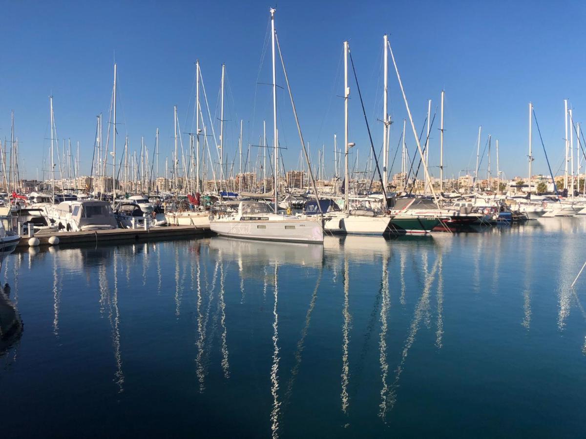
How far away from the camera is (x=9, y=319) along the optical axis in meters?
11.8

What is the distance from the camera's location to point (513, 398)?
24.9 feet

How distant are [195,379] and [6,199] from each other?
60668mm

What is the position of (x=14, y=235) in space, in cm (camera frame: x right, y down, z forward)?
(-964, 55, 1542)

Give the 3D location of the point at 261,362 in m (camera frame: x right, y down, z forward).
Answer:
(-0.64, 2.89, 9.00)

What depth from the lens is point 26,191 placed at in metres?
76.3

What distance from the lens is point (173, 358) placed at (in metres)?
9.19

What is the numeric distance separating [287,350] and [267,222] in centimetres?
2017

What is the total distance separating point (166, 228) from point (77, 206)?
20.2 feet

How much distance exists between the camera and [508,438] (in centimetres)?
643

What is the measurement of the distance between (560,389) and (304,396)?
180 inches

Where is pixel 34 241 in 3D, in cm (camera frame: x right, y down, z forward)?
(-1463, 123, 2525)

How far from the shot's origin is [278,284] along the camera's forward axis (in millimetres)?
16766

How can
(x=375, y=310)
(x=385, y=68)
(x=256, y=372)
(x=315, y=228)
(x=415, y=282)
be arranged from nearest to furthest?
(x=256, y=372), (x=375, y=310), (x=415, y=282), (x=315, y=228), (x=385, y=68)

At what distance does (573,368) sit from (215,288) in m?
11.1

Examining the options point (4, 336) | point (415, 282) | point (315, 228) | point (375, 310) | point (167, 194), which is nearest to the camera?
point (4, 336)

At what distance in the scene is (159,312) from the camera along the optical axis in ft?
41.4

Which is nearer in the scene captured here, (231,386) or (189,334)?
(231,386)

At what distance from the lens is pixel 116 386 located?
7.87 m

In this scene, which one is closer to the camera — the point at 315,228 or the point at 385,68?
the point at 315,228

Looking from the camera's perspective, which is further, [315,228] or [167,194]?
[167,194]

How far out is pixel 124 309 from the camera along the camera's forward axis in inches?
511

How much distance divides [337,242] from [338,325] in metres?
18.7
